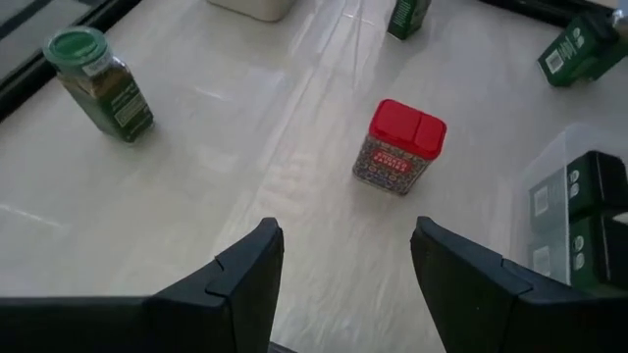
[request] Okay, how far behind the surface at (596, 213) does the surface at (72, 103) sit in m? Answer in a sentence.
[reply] Seen from the camera, the surface at (72, 103) lies further off than the surface at (596, 213) by about 0.094 metres.
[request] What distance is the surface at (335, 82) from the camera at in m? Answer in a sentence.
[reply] The distance between the lens and the surface at (335, 82) is 0.407 metres.
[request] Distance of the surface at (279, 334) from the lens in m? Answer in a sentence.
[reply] The camera depth at the surface at (279, 334) is 0.263 metres.
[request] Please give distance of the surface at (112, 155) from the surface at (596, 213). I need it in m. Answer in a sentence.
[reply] The Euclidean distance from the surface at (112, 155) to the surface at (596, 213) measures 0.448 metres.
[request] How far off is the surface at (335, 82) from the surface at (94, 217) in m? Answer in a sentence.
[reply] The direct distance between the surface at (94, 217) and the surface at (335, 82) works out to 0.302 metres.
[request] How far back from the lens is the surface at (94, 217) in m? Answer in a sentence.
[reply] The depth of the surface at (94, 217) is 0.294 metres.
